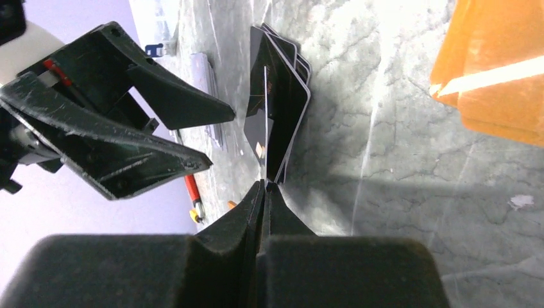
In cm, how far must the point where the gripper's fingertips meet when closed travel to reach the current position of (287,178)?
3.0

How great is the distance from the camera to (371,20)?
0.303 ft

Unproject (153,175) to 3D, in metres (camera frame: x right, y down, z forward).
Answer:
(-0.093, 0.017, 0.209)

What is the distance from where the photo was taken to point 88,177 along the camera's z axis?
0.20 m

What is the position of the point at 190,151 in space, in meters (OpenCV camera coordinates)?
(-0.060, -0.001, 0.195)

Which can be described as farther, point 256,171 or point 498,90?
point 256,171

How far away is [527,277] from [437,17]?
0.227ft

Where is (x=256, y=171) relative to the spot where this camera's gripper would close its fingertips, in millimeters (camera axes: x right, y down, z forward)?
(-11, -4, 74)

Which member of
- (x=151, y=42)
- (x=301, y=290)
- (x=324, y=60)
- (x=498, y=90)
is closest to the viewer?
(x=301, y=290)

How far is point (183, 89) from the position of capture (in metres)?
0.23

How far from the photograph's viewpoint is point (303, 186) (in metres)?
0.16

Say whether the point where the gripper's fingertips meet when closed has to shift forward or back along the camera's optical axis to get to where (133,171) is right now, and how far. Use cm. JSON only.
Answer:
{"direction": "forward", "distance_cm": 5.9}

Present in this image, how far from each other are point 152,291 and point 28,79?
0.20 m

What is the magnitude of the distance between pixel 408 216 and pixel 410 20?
0.06 m

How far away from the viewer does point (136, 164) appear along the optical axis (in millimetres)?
201

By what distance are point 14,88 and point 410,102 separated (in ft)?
0.67

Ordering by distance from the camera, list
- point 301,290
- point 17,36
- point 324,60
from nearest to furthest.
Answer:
point 301,290
point 324,60
point 17,36

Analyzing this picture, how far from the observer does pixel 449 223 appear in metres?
0.08

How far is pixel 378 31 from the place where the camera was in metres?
0.09

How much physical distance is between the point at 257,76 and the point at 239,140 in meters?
0.08

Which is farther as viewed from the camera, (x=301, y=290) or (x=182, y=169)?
(x=182, y=169)

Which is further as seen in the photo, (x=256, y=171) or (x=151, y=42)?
(x=151, y=42)

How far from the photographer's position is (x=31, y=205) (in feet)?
2.00

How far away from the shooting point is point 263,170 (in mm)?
199

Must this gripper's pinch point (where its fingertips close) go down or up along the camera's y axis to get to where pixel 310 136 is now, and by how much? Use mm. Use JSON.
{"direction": "up", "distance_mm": 27}

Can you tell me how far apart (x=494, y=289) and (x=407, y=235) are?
28 mm

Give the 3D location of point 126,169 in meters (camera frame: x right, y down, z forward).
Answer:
(-0.112, 0.013, 0.206)
